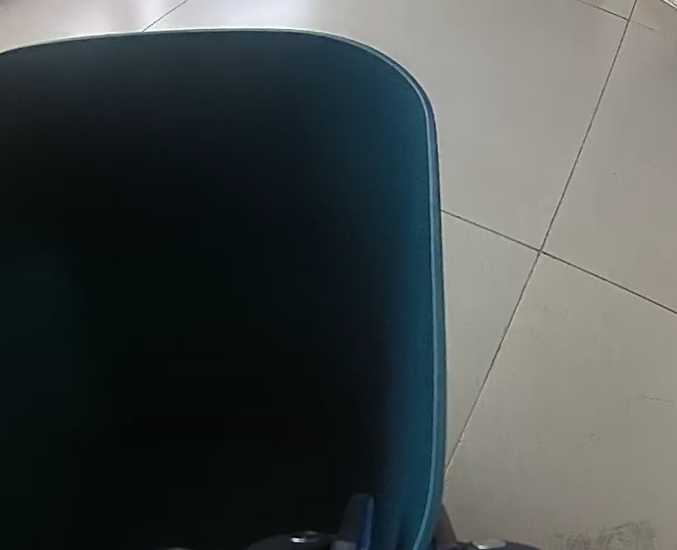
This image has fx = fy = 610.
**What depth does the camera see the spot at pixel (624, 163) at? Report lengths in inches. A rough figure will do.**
approximately 25 in

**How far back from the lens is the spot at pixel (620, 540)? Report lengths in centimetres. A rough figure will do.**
approximately 38 cm

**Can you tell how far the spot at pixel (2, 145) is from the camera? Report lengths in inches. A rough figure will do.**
approximately 9 in

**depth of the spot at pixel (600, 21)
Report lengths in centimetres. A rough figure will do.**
approximately 86 cm

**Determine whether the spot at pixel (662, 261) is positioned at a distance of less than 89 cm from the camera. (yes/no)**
yes

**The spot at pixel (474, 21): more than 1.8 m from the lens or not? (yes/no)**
no

